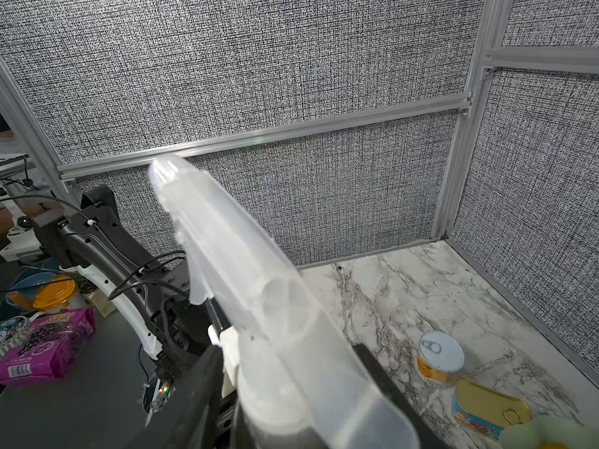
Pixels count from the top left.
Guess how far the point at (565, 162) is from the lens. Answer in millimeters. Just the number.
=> 498
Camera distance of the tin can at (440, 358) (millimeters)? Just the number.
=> 482
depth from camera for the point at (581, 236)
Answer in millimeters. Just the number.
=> 496
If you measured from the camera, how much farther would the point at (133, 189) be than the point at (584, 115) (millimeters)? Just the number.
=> 168
